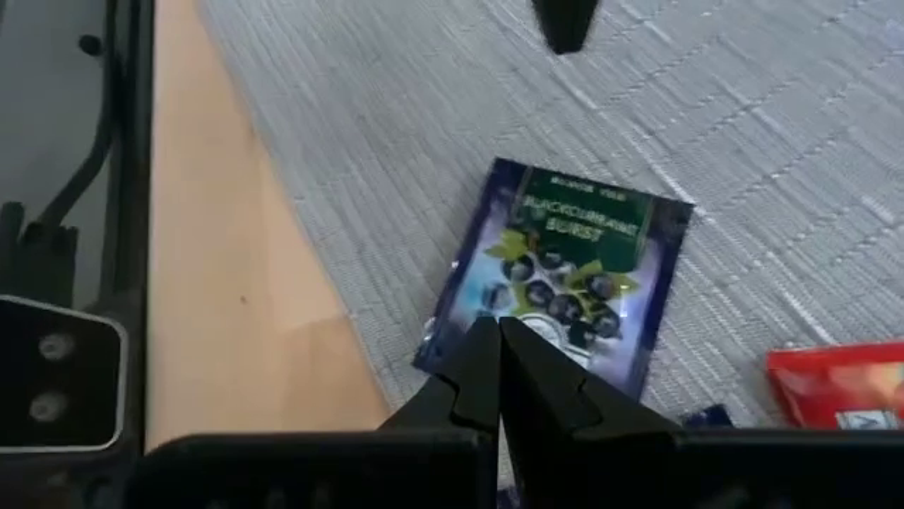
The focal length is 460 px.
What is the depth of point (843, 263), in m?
0.130
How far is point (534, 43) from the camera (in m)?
0.186
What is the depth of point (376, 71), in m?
0.197
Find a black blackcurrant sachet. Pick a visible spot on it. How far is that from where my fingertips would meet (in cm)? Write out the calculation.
Where the fingertips would meet: at (498, 333), depth ~ 10.9 cm
Black blackcurrant sachet: at (565, 269), depth ~ 14.2 cm
Ahead = object depth - fingertip depth = 14.2 - 10.9 = 3.3 cm
Right of the fingertips ~ 2.4 cm
Down from the fingertips ~ -1.4 cm
Total distance = sqrt(ahead**2 + right**2 + down**2) = sqrt(3.3**2 + 2.4**2 + (-1.4)**2) = 4.3 cm
